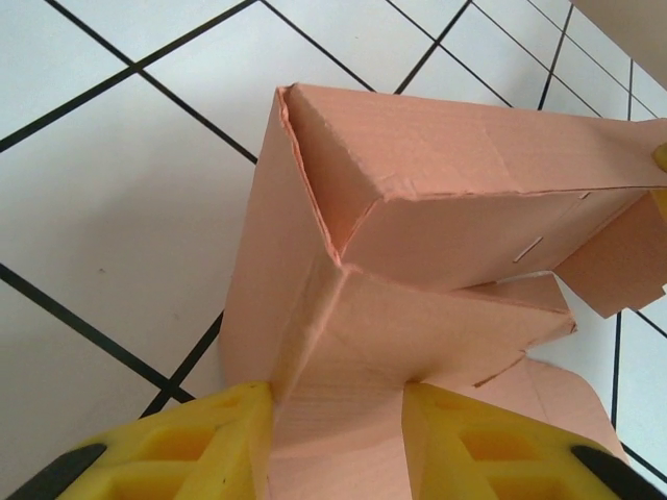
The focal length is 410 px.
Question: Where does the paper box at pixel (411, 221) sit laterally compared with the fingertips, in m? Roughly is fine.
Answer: From here, 0.01m to the right.

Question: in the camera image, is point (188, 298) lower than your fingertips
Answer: No.

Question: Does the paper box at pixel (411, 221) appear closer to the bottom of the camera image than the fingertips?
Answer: No.

